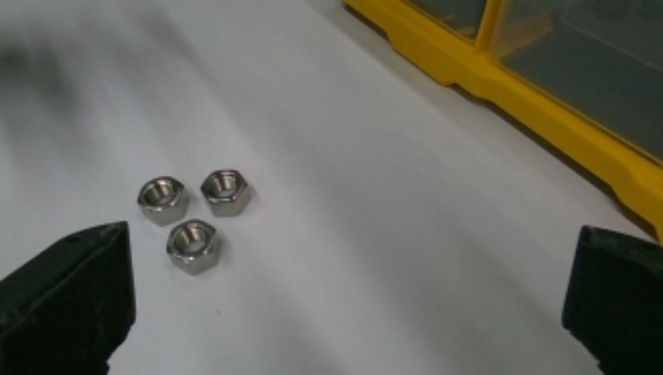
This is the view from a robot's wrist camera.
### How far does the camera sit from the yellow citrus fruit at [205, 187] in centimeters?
I can't answer that: there isn't a yellow citrus fruit in the photo.

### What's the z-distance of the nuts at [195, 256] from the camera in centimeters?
Approximately 18.8 cm.

